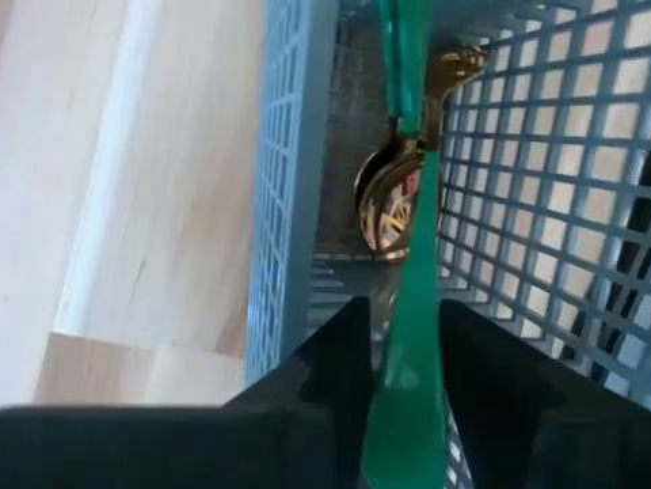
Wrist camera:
<question>Looking at this photo, what's the depth of the surface at x=342, y=405 (millimetres)?</question>
<answer>64 millimetres, roughly.</answer>
<question>Could you estimate how far the surface at x=176, y=393 is from the camera (millimetres)?</question>
<answer>Its depth is about 215 millimetres.</answer>
<question>For this image, determine the depth of the surface at x=110, y=175. Give it in millimetres.</question>
<answer>Estimated at 185 millimetres.</answer>
<question>What depth would a depth sensor at the camera report for the surface at x=495, y=45 (millimetres)?</question>
<answer>Around 183 millimetres.</answer>
<question>camera to the surface at x=358, y=88 distance pls
Give it in millimetres.</question>
<answer>That's 190 millimetres.</answer>
<question>how far away is the surface at x=38, y=87 from the camera in this shot
Give it in millimetres.</question>
<answer>Around 172 millimetres.</answer>
<question>Guess how far the surface at x=449, y=102 is from the lens. Give it in millimetres.</question>
<answer>Roughly 198 millimetres from the viewpoint.</answer>
